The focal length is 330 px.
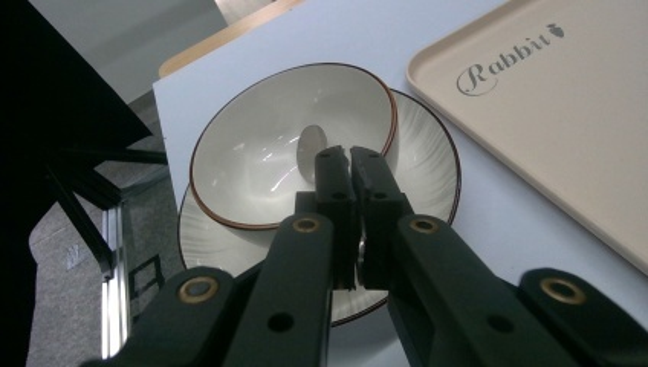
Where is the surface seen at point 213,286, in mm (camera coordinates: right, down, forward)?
(-21, 19, 62)

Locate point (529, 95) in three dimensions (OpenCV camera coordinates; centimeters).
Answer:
(14.6, -6.3, 23.4)

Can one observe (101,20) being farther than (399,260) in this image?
Yes

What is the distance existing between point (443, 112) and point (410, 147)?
0.043 meters

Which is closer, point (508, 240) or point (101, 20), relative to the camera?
point (508, 240)

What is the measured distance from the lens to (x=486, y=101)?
24.2 centimetres

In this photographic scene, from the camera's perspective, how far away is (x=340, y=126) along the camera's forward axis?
21.5 centimetres

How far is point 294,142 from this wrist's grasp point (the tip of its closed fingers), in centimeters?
12.7

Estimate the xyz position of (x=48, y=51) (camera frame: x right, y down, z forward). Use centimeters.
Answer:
(-84.1, -40.4, 100.4)

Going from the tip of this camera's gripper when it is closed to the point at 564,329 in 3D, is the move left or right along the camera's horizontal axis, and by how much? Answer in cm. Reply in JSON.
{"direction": "right", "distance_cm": 3.4}

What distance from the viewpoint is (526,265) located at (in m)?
0.173

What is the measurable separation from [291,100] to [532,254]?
16.8 cm

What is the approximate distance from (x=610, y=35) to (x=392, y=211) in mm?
277

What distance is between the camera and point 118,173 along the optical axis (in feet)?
4.817

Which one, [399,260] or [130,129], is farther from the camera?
[130,129]

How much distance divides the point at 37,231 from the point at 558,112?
1.854m

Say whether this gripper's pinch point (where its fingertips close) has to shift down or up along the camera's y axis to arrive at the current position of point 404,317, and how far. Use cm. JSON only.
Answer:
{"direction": "down", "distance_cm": 3.6}

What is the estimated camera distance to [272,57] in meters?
0.372

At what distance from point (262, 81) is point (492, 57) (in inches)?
7.42

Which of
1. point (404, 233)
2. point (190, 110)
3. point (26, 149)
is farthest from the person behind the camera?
point (26, 149)

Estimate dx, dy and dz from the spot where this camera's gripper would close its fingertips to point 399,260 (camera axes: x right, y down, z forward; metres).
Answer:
(0.013, 0.022, -0.031)

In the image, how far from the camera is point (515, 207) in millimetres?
193

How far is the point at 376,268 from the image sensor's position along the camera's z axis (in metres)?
0.088

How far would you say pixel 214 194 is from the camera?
0.187 m

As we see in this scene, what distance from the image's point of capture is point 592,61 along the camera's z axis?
0.772ft

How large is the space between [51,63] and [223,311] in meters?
1.336

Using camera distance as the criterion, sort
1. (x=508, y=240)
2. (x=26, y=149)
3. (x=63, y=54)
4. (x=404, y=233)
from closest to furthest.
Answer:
(x=404, y=233) < (x=508, y=240) < (x=63, y=54) < (x=26, y=149)
